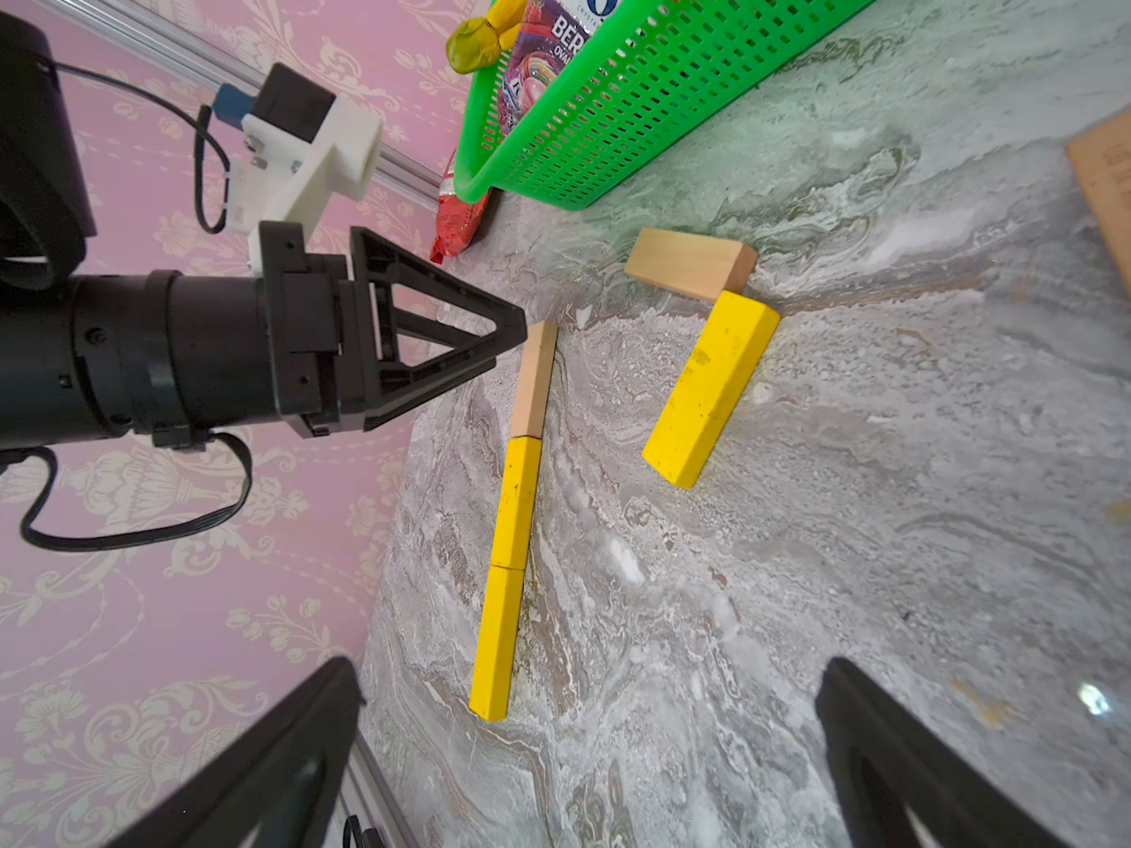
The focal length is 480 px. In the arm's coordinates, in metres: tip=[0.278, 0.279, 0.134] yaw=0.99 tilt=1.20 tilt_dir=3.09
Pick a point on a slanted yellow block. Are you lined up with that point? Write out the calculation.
Slanted yellow block: at (522, 449)
Spot straight below the gripper: (871, 685)
Gap right in the image ≈ -0.207 m
Gap up in the image ≈ 0.146 m
Image right, in the arm's axes = (cos(yaw), sin(yaw)) = (cos(0.99), sin(0.99)) = (0.549, 0.836)
Image up, in the arm's axes = (-sin(yaw), cos(yaw)) = (-0.836, 0.549)
Move = gap right · image right + gap up · image up = -0.207 · (0.549, 0.836) + 0.146 · (-0.836, 0.549) = (-0.236, -0.093) m
New position = tip + move = (0.278, 0.279) + (-0.236, -0.093) = (0.042, 0.186) m
Distance to move = √((-0.236)² + (-0.093)²) = 0.254 m
Lined up (within 0.02 m)? 0.254 ≥ 0.02, so no
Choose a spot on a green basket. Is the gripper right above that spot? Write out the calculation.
Green basket: at (674, 57)
Spot straight below the gripper: (871, 685)
Gap right in the image ≈ 0.001 m
Gap up in the image ≈ 0.272 m
Image right, in the arm's axes = (cos(yaw), sin(yaw)) = (cos(0.99), sin(0.99)) = (0.549, 0.836)
Image up, in the arm's axes = (-sin(yaw), cos(yaw)) = (-0.836, 0.549)
Move = gap right · image right + gap up · image up = 0.001 · (0.549, 0.836) + 0.272 · (-0.836, 0.549) = (-0.227, 0.150) m
New position = tip + move = (0.278, 0.279) + (-0.227, 0.150) = (0.051, 0.429) m
Distance to move = √((-0.227)² + 0.150²) = 0.272 m
Lined up (within 0.02 m)? 0.272 ≥ 0.02, so no
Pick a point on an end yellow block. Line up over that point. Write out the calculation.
End yellow block: at (744, 322)
Spot straight below the gripper: (871, 685)
Gap right in the image ≈ -0.011 m
Gap up in the image ≈ 0.140 m
Image right, in the arm's axes = (cos(yaw), sin(yaw)) = (cos(0.99), sin(0.99)) = (0.549, 0.836)
Image up, in the arm's axes = (-sin(yaw), cos(yaw)) = (-0.836, 0.549)
Move = gap right · image right + gap up · image up = -0.011 · (0.549, 0.836) + 0.140 · (-0.836, 0.549) = (-0.123, 0.068) m
New position = tip + move = (0.278, 0.279) + (-0.123, 0.068) = (0.155, 0.347) m
Distance to move = √((-0.123)² + 0.068²) = 0.141 m
Lined up already (within 0.02 m)? 0.141 ≥ 0.02, so no
